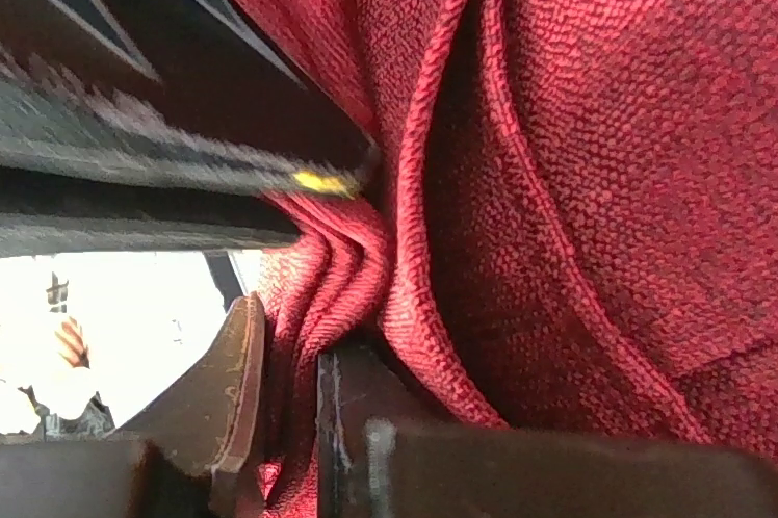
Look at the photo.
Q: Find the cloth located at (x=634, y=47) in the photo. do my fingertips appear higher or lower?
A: In the photo, the fingertips appear lower than the cloth located at (x=634, y=47).
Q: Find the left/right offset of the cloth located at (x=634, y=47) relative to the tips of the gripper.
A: Close to 38 mm right.
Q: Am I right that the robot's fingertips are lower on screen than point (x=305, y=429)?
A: No.
